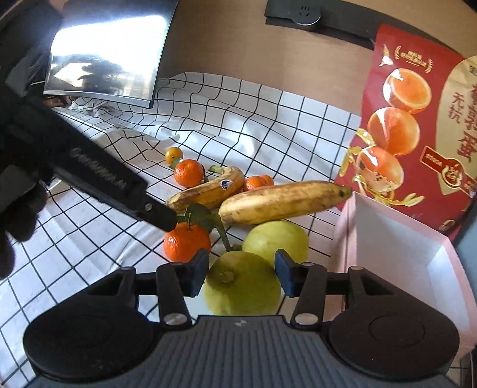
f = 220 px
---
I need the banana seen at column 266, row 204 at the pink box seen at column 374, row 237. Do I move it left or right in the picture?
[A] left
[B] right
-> [B]
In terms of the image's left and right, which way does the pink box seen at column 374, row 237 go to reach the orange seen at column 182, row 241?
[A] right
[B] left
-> [B]
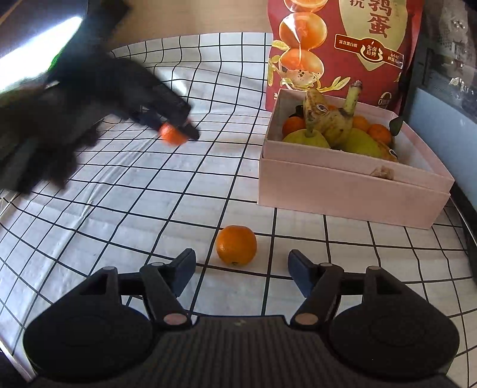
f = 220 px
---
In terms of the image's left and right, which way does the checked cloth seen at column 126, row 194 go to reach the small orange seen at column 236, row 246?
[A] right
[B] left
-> [A]
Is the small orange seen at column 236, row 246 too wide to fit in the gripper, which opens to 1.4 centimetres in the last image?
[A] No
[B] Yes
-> [B]
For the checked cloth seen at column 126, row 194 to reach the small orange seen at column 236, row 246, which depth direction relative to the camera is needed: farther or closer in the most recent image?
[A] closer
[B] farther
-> [A]
